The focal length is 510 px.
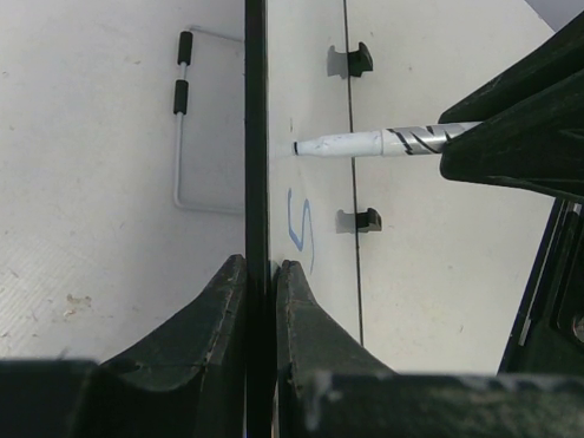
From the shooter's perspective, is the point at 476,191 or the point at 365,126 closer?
the point at 365,126

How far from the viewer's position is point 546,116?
0.475ft

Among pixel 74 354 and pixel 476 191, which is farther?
pixel 476 191

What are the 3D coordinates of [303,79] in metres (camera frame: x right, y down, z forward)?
(0.004, -0.053, 0.192)

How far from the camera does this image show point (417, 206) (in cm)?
48.5

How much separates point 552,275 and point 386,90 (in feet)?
0.867

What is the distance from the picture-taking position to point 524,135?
0.151 meters

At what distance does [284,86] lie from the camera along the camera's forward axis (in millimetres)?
161

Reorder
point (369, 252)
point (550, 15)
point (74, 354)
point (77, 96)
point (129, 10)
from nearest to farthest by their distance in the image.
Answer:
point (74, 354), point (77, 96), point (129, 10), point (369, 252), point (550, 15)

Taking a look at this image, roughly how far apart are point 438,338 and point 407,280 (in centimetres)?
6.0

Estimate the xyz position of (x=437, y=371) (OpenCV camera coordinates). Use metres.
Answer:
(0.129, 0.135, 0.456)

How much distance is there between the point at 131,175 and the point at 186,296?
9.7 centimetres

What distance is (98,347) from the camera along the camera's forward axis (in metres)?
0.338

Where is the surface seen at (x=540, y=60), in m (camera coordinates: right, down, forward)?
(0.075, -0.048, 0.154)

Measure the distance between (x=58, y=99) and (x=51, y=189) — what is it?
66 millimetres

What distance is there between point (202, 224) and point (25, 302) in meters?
0.130

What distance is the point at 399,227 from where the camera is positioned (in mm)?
470

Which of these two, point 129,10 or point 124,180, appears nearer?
point 124,180

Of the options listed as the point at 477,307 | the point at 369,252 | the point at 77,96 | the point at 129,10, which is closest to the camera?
the point at 77,96

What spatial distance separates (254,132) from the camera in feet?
0.444

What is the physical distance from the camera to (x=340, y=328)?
92 mm

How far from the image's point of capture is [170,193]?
380 mm

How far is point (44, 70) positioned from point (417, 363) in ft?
1.243
